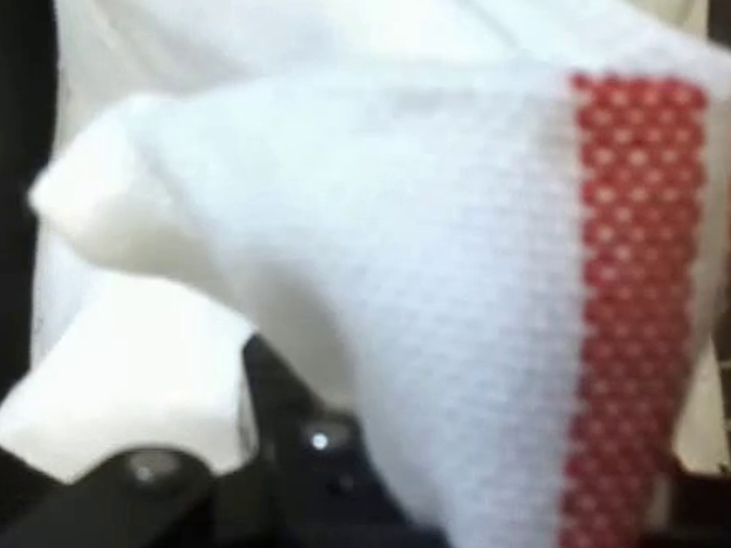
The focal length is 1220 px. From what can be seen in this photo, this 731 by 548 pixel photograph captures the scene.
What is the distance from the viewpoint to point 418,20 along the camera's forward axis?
0.122 meters

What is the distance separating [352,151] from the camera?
114 millimetres

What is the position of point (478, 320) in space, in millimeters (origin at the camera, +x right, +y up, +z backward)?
(9, -4, -108)

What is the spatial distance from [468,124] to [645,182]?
15 mm

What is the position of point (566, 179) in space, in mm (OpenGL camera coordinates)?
(16, 8, -104)

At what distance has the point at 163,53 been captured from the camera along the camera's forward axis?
0.462ft

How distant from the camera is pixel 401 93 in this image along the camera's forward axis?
11.1 centimetres

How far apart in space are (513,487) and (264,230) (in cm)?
3.4

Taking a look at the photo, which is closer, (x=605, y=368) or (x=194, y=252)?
(x=605, y=368)

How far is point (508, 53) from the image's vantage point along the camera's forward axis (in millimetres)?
118

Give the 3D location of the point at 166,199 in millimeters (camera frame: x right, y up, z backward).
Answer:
(-22, 8, -133)

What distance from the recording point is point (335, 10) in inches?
4.96

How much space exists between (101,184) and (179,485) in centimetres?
3.9

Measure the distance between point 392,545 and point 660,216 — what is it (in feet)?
0.116

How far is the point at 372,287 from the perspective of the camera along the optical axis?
0.373ft

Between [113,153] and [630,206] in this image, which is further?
[113,153]

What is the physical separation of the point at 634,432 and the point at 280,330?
0.038m

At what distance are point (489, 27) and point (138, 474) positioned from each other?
55 millimetres

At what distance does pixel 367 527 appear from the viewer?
0.108 m

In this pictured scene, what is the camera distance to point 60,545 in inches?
4.15
